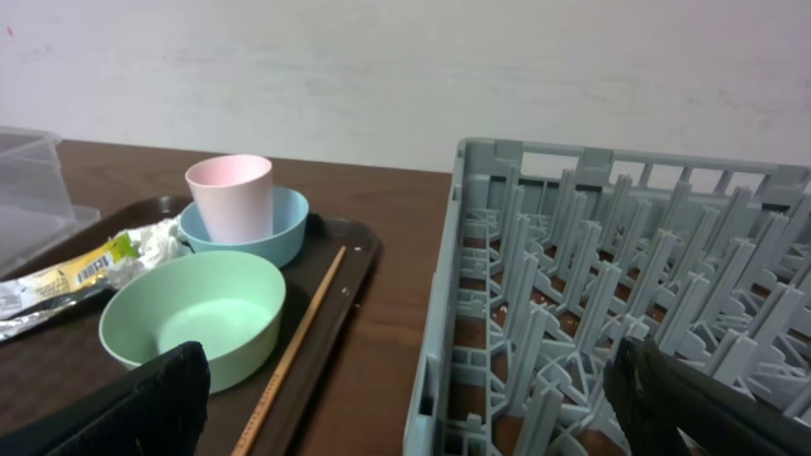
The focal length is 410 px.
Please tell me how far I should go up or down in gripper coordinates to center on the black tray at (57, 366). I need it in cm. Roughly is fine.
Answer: The up/down move of the end effector in its own frame that lines it up with the black tray at (57, 366) is 14 centimeters down.
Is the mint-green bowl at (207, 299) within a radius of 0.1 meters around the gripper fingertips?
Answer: No.
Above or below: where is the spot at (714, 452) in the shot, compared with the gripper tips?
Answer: The spot at (714, 452) appears below the gripper tips in the shot.
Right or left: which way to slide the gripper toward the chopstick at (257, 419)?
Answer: Looks like left.
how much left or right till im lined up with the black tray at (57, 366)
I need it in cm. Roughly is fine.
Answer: Should be 25 centimeters left.
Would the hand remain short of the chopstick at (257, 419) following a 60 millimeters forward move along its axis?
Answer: Yes.
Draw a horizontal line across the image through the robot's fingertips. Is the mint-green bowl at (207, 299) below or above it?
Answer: In the image, the mint-green bowl at (207, 299) is above the robot's fingertips.
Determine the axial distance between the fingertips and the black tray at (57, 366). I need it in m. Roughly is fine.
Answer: Around 0.15 meters to go.
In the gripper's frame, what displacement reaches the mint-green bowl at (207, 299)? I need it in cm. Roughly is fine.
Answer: The gripper should go 16 centimeters left, 12 centimeters down and 21 centimeters forward.
